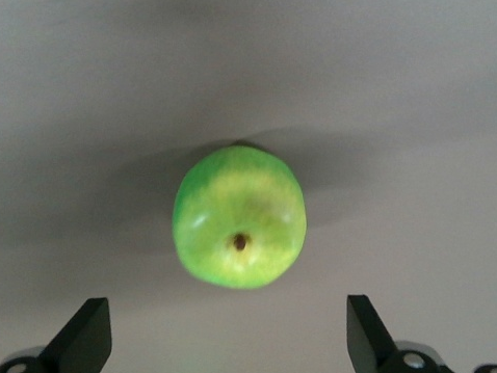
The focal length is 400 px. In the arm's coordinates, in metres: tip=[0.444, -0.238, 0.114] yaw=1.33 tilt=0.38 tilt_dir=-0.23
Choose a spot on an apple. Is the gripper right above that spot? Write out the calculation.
Apple: at (239, 208)
Going straight down, the gripper lands at: (232, 223)
Error right in the picture ≈ 0.004 m
Error up in the picture ≈ 0.007 m
Picture right, in the arm's axes = (cos(yaw), sin(yaw)) = (cos(1.33), sin(1.33)) = (0.238, 0.971)
Picture up, in the arm's axes = (-sin(yaw), cos(yaw)) = (-0.971, 0.238)
Move = error right × picture right + error up × picture up = 0.004 × (0.238, 0.971) + 0.007 × (-0.971, 0.238) = (-0.006, 0.006) m
Target = tip + move = (0.444, -0.238) + (-0.006, 0.006) = (0.438, -0.232) m
Length of the move = √((-0.006)² + 0.006²) = 0.008 m
Lined up (within 0.02 m)? 0.008 < 0.02, so yes
